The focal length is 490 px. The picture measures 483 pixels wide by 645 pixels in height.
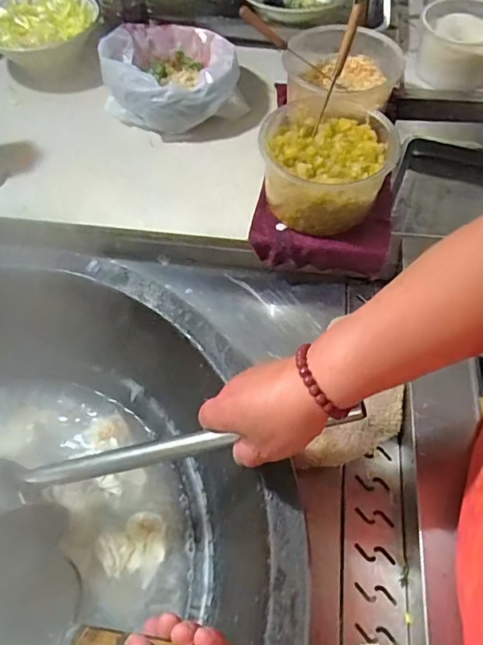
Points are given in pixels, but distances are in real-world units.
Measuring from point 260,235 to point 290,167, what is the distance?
8.5 centimetres

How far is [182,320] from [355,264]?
0.219m

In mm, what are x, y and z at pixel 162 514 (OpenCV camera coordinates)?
(-89, 217, 555)

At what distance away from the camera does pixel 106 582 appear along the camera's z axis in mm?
518

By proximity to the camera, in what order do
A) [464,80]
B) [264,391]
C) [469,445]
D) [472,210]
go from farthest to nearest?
[472,210]
[464,80]
[469,445]
[264,391]

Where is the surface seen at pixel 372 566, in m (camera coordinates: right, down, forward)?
(0.122, 0.227, 0.457)

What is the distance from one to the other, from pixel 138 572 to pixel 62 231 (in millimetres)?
415

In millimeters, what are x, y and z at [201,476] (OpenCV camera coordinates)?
(-45, 170, 542)

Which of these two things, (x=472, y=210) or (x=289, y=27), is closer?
(x=289, y=27)

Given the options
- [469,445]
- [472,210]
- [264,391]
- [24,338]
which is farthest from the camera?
[472,210]

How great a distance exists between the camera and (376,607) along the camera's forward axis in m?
0.439

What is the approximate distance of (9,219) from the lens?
61.7 centimetres

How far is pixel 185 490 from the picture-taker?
562 mm

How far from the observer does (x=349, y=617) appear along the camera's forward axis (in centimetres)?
43.4

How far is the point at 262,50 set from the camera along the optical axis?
79.9 cm

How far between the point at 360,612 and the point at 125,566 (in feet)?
0.810

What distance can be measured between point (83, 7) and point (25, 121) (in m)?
0.205

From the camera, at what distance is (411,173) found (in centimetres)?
133.5

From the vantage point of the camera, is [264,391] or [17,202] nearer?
[264,391]

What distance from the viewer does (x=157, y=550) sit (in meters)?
0.532

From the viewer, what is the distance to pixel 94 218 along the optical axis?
24.78 inches

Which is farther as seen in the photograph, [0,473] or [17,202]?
[17,202]

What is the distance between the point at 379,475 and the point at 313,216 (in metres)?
0.291
